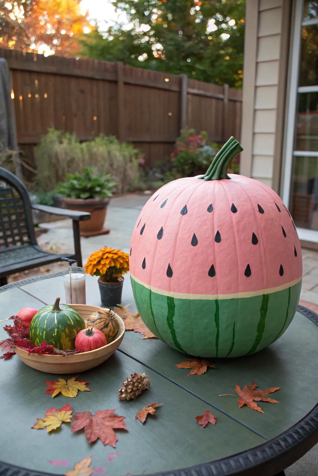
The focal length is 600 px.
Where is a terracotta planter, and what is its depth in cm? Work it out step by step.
Position in the image: (94, 211)
Opposite edges: (63, 196), (108, 231)
Apparent span = √((108 − 63)² + (231 − 196)²) = 57 px
Real span ≈ 39.8 cm
Distance from the camera = focal length × real span / apparent span = 600 × 39.8 / 57 = 418.9 cm
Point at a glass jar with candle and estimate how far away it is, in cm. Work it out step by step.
Position in the image: (74, 285)
Opposite edges: (72, 260), (75, 303)
Apparent span = √((75 − 72)² + (303 − 260)²) = 43 px
Real span ≈ 11.9 cm
Distance from the camera = focal length × real span / apparent span = 600 × 11.9 / 43 = 166.0 cm
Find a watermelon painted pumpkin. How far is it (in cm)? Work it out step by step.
Position in the image: (215, 262)
Opposite edges: (221, 356), (223, 146)
Apparent span = √((223 − 221)² + (356 − 146)²) = 210 px
Real span ≈ 45.3 cm
Distance from the camera = focal length × real span / apparent span = 600 × 45.3 / 210 = 129.4 cm
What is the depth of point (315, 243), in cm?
357.4
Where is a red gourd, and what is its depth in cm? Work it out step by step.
Position in the image: (89, 340)
Opposite edges: (74, 344), (104, 335)
Apparent span = √((104 − 74)² + (344 − 335)²) = 31 px
Real span ≈ 6.7 cm
Distance from the camera = focal length × real span / apparent span = 600 × 6.7 / 31 = 129.7 cm
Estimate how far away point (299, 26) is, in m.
3.30
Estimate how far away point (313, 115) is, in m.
3.44
